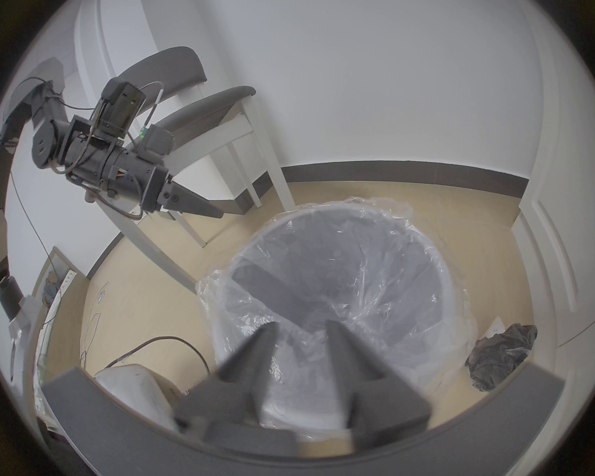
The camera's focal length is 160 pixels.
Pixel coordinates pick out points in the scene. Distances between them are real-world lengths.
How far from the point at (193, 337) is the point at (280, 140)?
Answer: ~85.4 centimetres
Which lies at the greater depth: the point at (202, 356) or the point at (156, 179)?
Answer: the point at (202, 356)
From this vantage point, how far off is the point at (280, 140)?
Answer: ~70.8 centimetres
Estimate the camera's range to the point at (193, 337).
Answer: ~38.8 centimetres
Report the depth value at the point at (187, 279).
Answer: ~35.6 centimetres
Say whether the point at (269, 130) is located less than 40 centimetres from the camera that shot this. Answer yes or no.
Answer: no
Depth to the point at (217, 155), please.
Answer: ~60.1 centimetres
